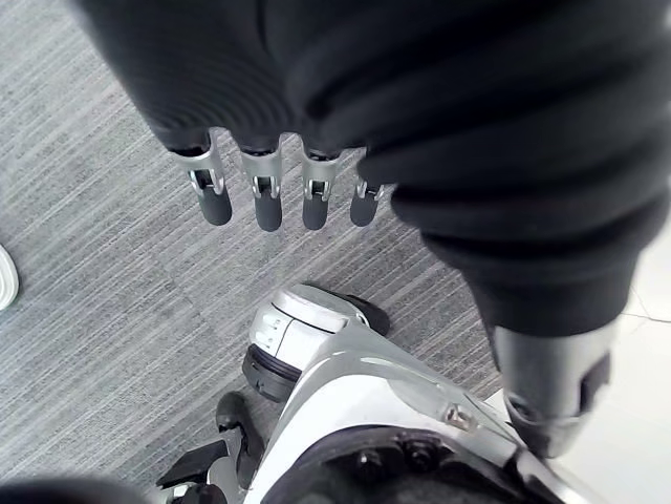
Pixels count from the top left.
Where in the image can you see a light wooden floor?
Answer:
Can't see any light wooden floor
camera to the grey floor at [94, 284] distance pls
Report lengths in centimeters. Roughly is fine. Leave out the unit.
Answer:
54
